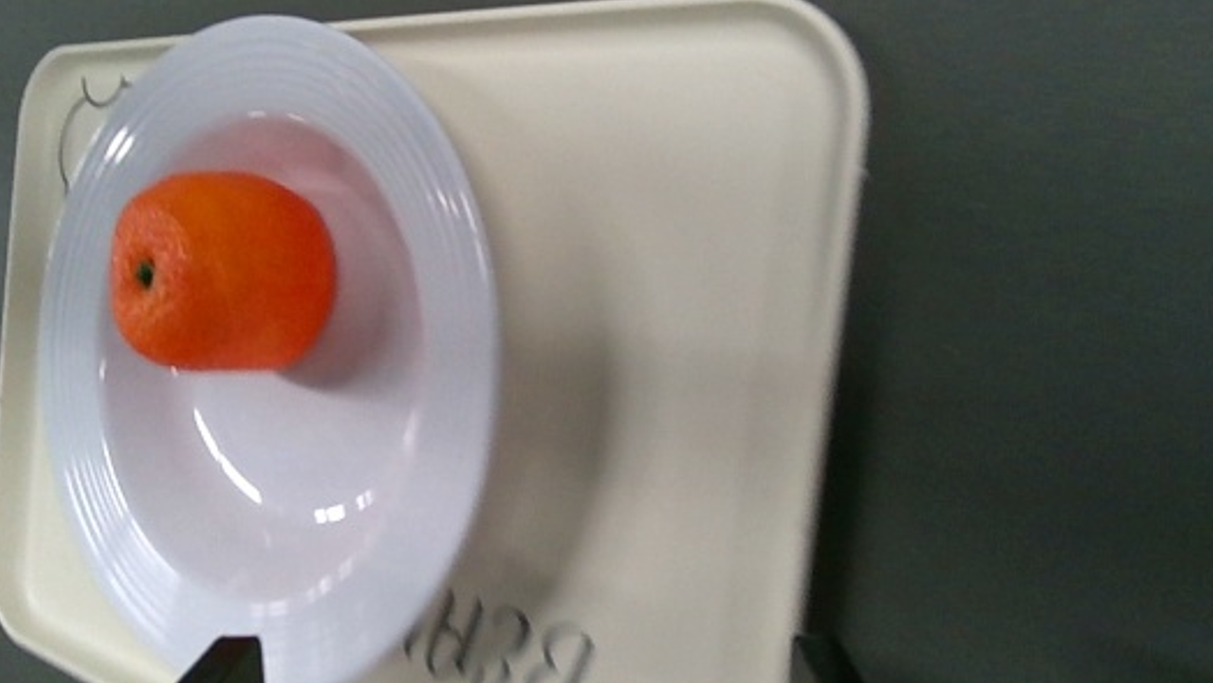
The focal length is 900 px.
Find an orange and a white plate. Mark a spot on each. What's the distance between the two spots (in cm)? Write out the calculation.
Orange: at (221, 253), depth ≈ 26.5 cm
White plate: at (292, 508), depth ≈ 32.8 cm
Offset in the image plane ≈ 8.7 cm
Depth offset = 32.8 − 26.5 = 6.3 cm
Total distance = √(offset in the image plane² + depth offset²) = √(8.7² + 6.3²) = 10.7 cm
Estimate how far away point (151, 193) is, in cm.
26.9
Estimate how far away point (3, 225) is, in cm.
43.5
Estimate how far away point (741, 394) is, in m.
0.241
